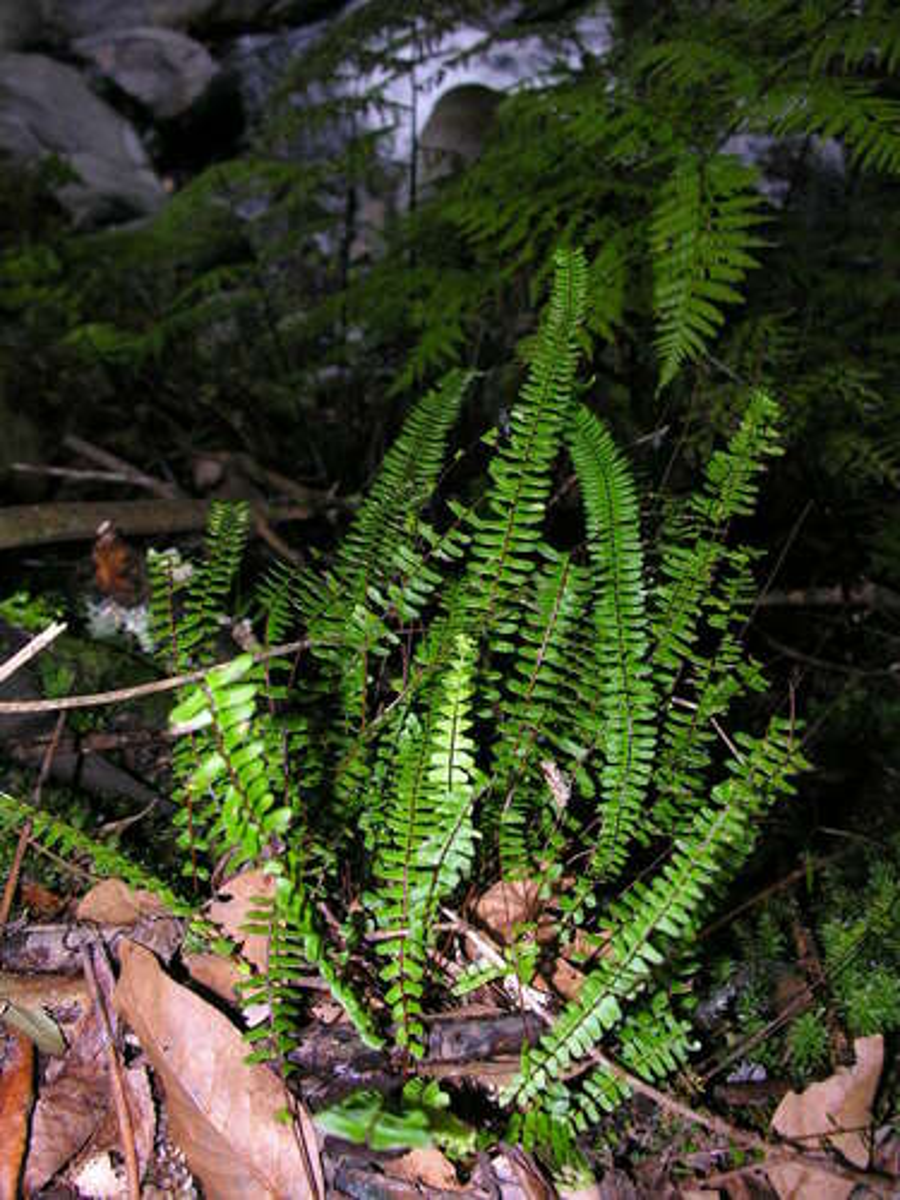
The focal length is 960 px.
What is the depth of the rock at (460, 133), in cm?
140.1
